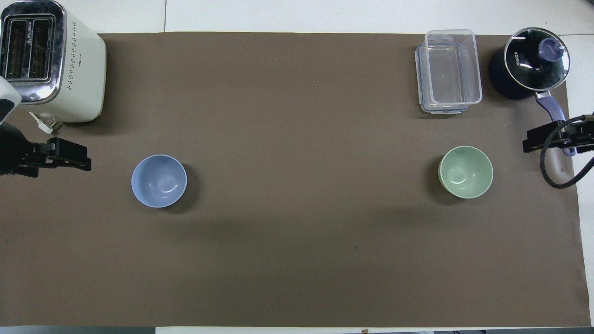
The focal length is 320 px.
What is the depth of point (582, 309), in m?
0.81
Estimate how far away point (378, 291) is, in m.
0.82
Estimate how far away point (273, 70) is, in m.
0.89
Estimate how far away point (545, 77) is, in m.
0.87
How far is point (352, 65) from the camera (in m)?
0.89
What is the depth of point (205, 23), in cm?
90.5
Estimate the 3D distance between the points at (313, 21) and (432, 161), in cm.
51.5
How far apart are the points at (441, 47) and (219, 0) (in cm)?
64.2
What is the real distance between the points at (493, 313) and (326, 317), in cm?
42.7
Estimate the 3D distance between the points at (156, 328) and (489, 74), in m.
1.11
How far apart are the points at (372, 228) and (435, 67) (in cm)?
47.8
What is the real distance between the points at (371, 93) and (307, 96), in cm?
17.7
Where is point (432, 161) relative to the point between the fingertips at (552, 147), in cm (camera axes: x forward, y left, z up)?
31.5, 6.9, -1.8
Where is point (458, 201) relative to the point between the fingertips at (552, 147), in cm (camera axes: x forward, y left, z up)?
30.5, 0.6, -12.5
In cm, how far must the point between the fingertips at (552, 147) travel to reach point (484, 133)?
34.6
